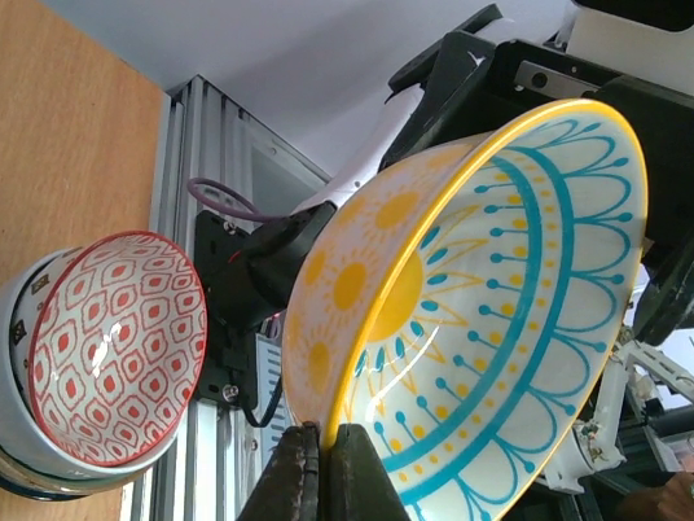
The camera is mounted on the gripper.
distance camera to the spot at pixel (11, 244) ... 336 mm.
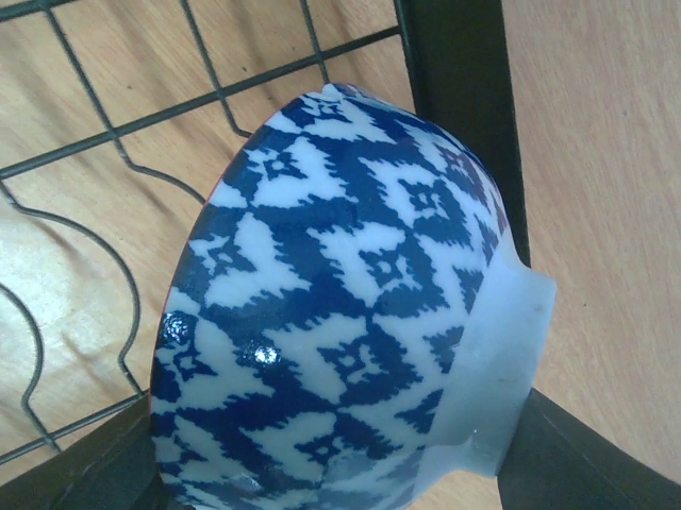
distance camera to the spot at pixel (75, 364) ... 172 mm.
